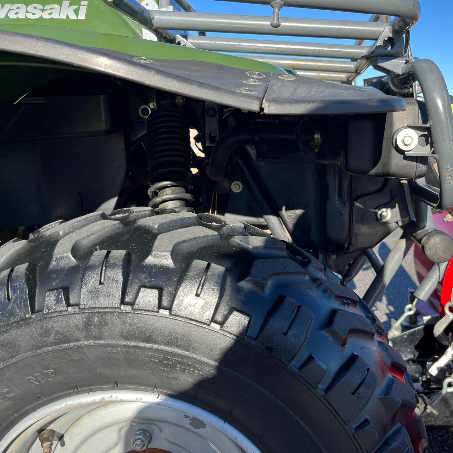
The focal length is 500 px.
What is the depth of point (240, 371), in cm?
43.3
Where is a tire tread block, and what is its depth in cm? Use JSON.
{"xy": [352, 387], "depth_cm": 44.5}
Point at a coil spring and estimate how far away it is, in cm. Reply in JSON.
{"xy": [169, 160], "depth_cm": 59.8}
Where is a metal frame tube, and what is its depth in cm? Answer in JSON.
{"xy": [265, 25], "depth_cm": 64.8}
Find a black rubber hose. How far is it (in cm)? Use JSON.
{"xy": [243, 140], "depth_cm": 60.3}
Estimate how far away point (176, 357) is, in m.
0.432
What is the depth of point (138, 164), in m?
0.745
